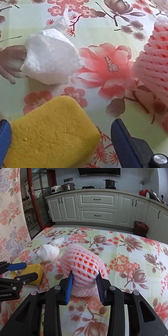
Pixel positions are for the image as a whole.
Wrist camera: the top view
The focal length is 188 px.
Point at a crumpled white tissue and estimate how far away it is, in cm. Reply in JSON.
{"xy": [50, 57], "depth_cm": 14.7}
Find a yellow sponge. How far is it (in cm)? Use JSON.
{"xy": [52, 142], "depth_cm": 11.8}
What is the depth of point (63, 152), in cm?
11.5
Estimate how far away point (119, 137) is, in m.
0.10
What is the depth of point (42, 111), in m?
0.13
